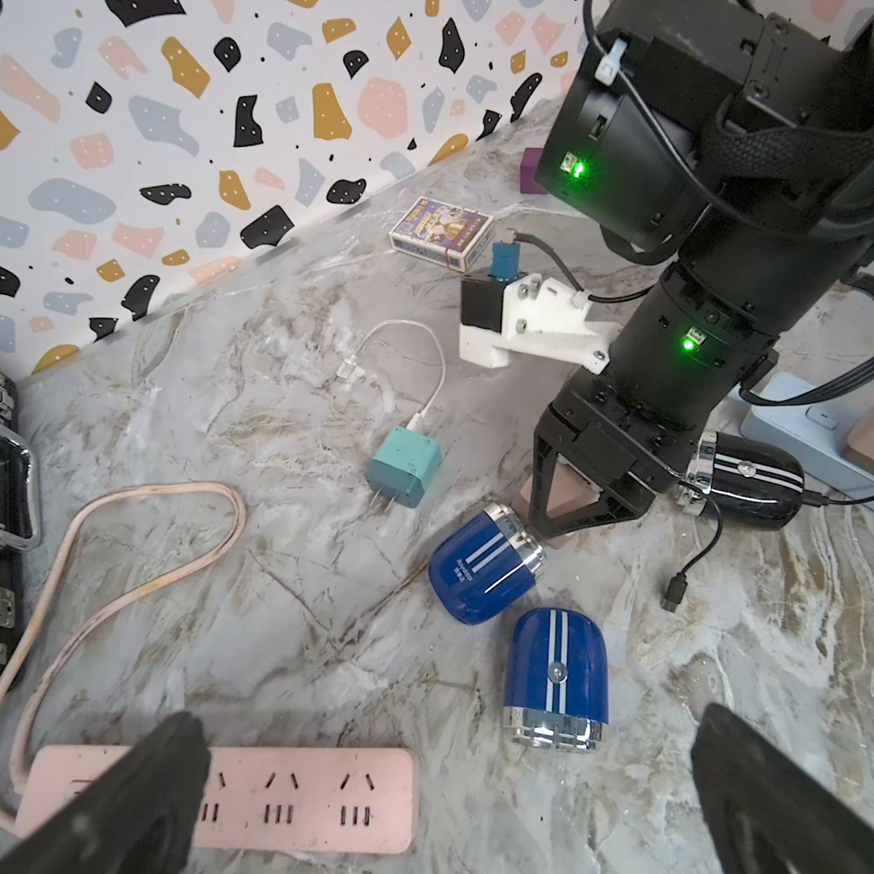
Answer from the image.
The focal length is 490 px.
Operator: State the up/down offset of the pale power strip at column 328, row 799 from the gripper's pointing line in the gripper's own frame. Report lengths in centimeters.
Robot: 18.0cm down
Operator: Would the gripper have to move left or right to meet the pale power strip at column 328, row 799?
Robot: Left
Operator: How far away from the viewer does the pale power strip at column 328, row 799 sit in centimeters?
Robot: 25.8cm
